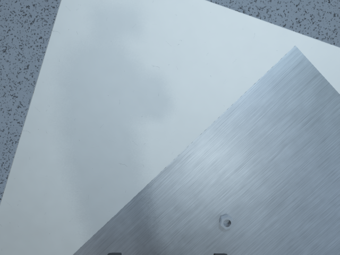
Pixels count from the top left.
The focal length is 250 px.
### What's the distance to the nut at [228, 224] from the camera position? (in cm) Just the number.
42.1

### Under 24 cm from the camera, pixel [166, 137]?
No.

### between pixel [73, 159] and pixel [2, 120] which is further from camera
pixel [2, 120]

